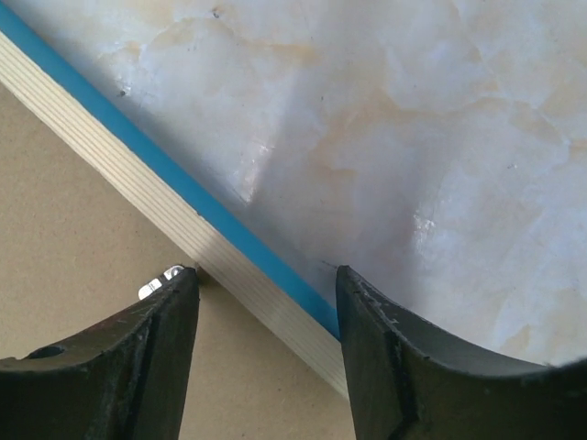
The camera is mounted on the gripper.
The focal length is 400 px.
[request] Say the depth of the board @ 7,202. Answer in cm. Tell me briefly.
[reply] 15.7 centimeters, roughly.
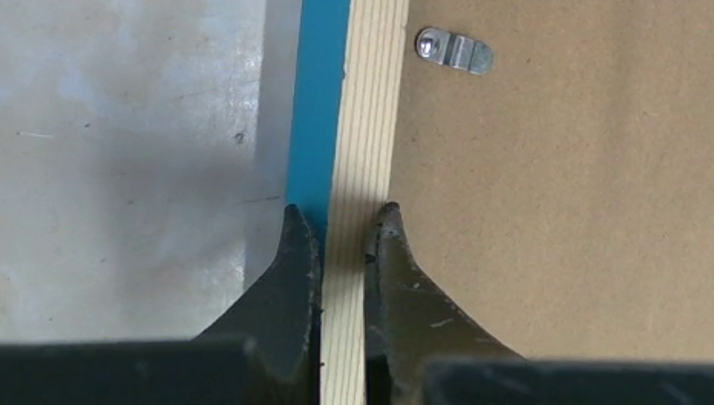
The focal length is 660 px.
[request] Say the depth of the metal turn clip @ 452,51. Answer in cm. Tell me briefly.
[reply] 16.0 centimeters, roughly.
